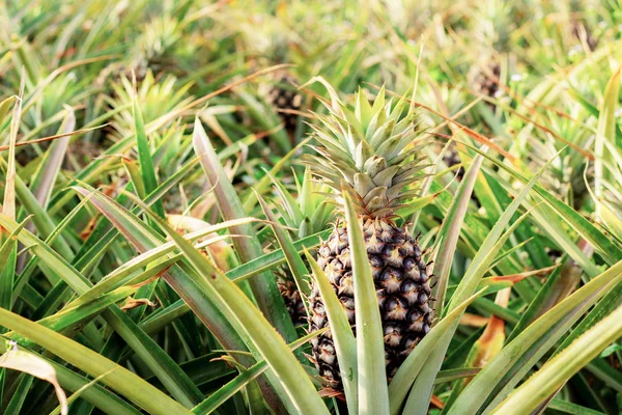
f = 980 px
A gripper closing on the pineapple crown at (369, 153) needs an opening of about 11.9 cm.
The distance between the lens and the pineapple at (376, 195) is 101.5 cm.
From the viewpoint of this photo, the spiky pineapple leaves at (247, 243) is 116.8 cm away.
Taking its longest dimension, the pineapple at (376, 195) measures about 29.7 cm.
From the viewpoint of this photo, the pineapple crown at (369, 153) is 101.2 cm away.
